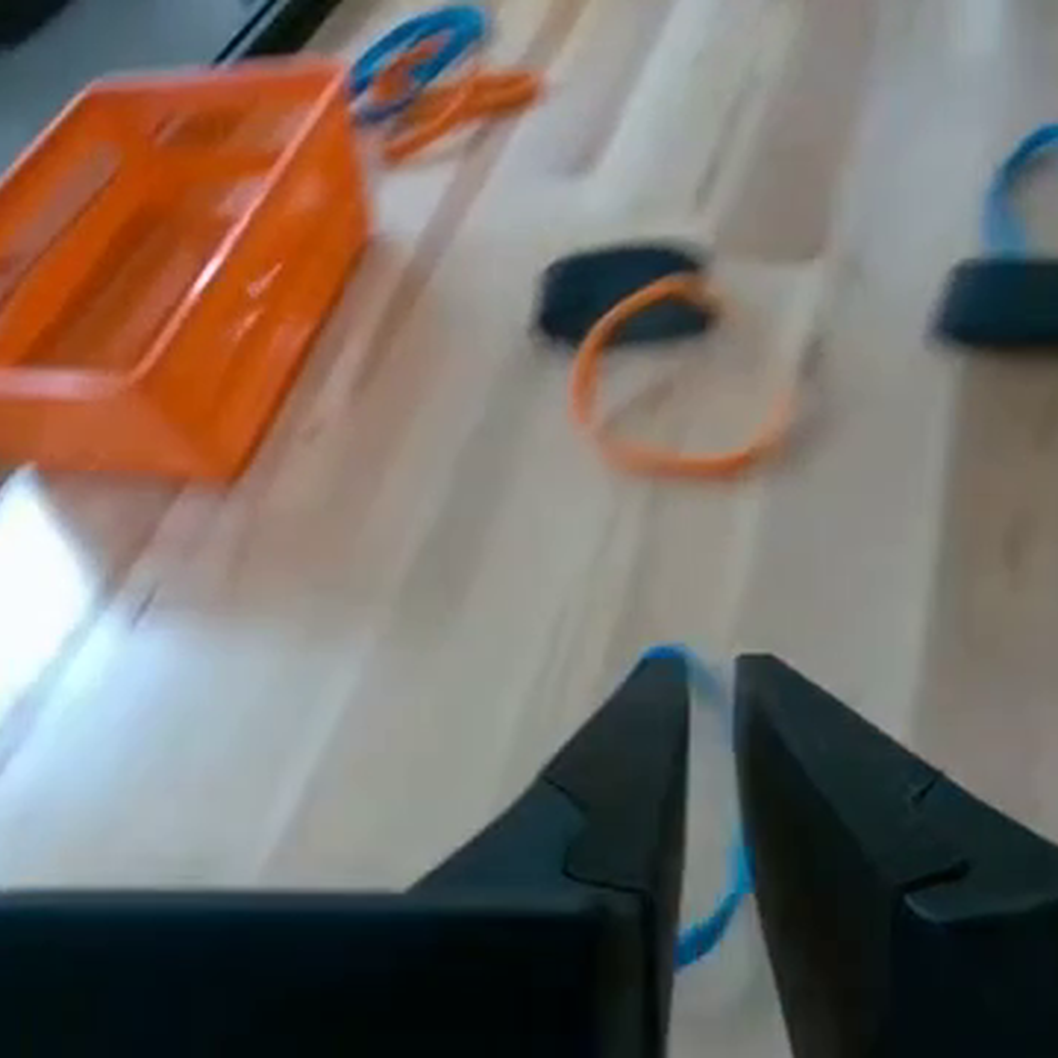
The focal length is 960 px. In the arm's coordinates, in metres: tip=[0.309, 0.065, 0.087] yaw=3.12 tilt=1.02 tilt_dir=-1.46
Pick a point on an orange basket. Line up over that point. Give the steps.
Orange basket: pixel (92, 336)
Where the gripper would land: (794, 936)
Offset right in the image ≈ -0.226 m
Offset up in the image ≈ 0.213 m
Image right, in the arm's axes = (cos(yaw), sin(yaw)) = (cos(3.12), sin(3.12)) = (-1.000, 0.022)
Image up, in the arm's axes = (-sin(yaw), cos(yaw)) = (-0.022, -1.000)
Move = offset right × image right + offset up × image up = -0.226 × (-1.000, 0.022) + 0.213 × (-0.022, -1.000) = (0.221, -0.218) m
New position = tip + move = (0.309, 0.065) + (0.221, -0.218) = (0.530, -0.153) m
Distance to move = √(0.221² + (-0.218)²) = 0.310 m
Already lined up (within 0.02 m)? 0.310 ≥ 0.02, so no
